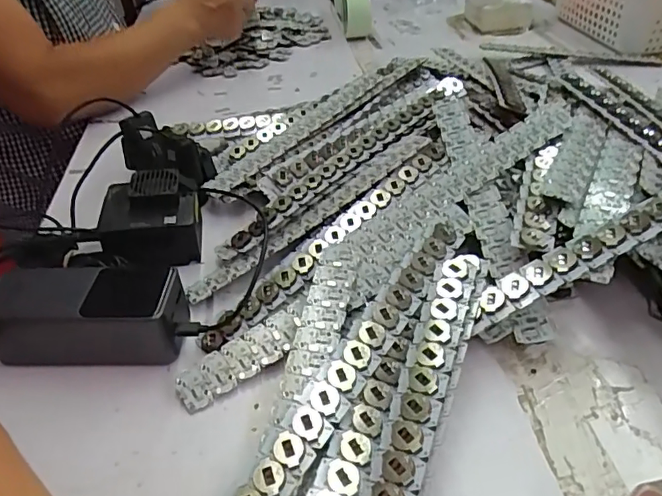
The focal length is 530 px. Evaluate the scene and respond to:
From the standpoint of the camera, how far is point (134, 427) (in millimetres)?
338

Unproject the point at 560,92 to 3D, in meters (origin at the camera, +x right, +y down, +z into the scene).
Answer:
(0.223, -0.151, 0.515)

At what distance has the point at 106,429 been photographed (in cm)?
33.9

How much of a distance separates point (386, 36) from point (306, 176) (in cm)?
54.1

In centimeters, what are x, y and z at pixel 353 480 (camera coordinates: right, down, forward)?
(1.2, 12.7, 28.8)

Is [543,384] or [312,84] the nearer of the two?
[543,384]

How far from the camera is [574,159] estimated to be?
433mm

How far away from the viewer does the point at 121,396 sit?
35.7 cm

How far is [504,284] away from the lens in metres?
0.358

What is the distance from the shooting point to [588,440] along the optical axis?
0.321 metres

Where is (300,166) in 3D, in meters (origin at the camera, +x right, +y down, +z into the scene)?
(-0.028, -0.076, 0.490)

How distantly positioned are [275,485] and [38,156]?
0.670m

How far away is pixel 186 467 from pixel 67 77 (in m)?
0.518

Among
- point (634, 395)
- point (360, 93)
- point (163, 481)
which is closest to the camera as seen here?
point (163, 481)

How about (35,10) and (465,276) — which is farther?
(35,10)

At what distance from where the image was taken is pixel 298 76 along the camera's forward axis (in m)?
0.763

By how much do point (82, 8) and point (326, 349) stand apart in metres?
0.706

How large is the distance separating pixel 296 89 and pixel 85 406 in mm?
525

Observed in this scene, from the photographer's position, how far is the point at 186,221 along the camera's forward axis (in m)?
0.436

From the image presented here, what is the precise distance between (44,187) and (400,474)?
72.0cm

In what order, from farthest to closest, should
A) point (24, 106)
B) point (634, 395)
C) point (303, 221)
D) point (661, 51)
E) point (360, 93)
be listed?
1. point (661, 51)
2. point (24, 106)
3. point (360, 93)
4. point (303, 221)
5. point (634, 395)

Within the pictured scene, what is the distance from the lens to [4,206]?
31.39 inches
